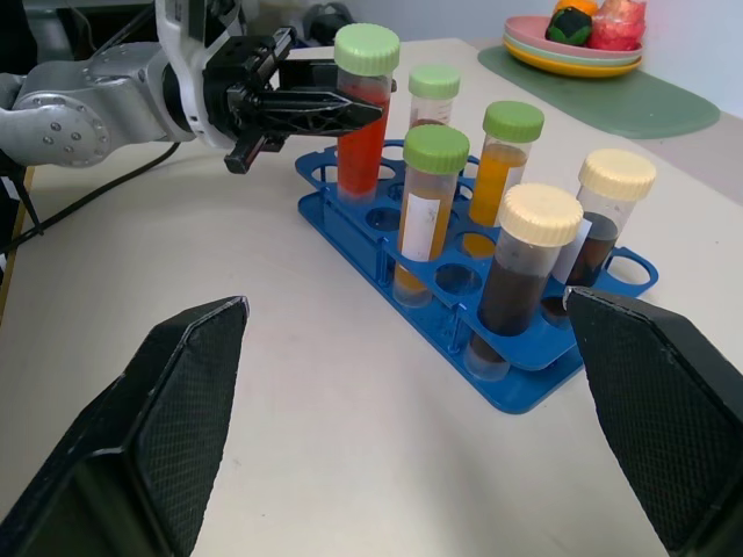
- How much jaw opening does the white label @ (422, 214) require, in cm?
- 1.7 centimeters.
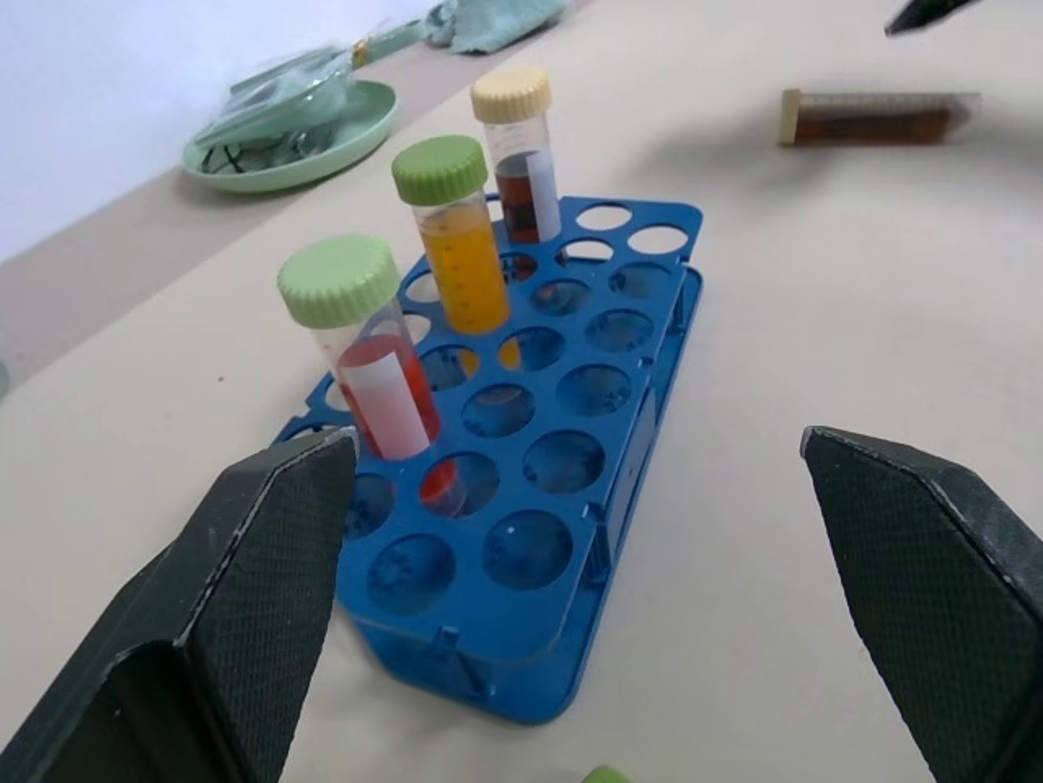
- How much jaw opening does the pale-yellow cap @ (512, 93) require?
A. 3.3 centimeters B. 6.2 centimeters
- A.
